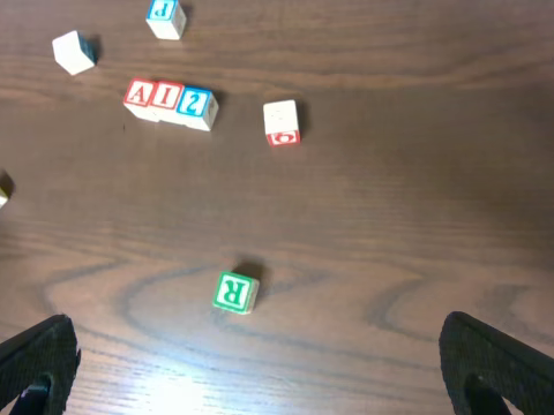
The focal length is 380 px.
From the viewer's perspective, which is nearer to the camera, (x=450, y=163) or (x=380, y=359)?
(x=380, y=359)

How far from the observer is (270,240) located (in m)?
0.349

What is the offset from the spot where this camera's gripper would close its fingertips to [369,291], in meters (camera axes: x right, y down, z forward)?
(0.086, 0.037, 0.232)

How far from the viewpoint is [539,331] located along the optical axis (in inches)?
11.95

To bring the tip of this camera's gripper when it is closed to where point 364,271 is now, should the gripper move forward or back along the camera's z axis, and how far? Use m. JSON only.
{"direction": "forward", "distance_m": 0.236}

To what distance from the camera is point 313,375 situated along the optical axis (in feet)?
1.036

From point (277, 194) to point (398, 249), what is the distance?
0.119m

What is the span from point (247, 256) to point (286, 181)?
80 mm

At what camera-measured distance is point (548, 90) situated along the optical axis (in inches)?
13.76

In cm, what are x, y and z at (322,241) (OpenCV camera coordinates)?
(4.1, 3.1, 34.2)

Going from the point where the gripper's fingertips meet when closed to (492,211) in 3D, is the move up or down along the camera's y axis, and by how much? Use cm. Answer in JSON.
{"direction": "up", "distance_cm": 3.1}

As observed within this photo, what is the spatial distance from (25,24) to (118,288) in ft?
1.218

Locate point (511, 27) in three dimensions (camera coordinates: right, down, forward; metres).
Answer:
(0.224, -0.173, 0.369)

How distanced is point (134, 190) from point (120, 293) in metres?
0.104

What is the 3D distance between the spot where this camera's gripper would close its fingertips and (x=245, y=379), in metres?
0.255

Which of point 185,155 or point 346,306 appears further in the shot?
point 185,155

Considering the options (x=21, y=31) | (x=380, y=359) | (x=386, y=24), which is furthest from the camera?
(x=21, y=31)

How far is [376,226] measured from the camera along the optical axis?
339mm

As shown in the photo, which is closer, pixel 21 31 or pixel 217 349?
pixel 217 349

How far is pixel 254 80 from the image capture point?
393 mm

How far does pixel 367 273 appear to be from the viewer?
33.1 centimetres

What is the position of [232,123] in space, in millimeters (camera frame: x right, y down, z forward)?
(-46, -86, 383)

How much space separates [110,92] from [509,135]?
16.06 inches

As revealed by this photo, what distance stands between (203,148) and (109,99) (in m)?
0.134

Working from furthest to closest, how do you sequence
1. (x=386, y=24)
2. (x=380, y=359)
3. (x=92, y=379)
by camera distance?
(x=386, y=24), (x=92, y=379), (x=380, y=359)

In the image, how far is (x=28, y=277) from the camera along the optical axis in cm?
37.2

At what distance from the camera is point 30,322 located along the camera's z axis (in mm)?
360
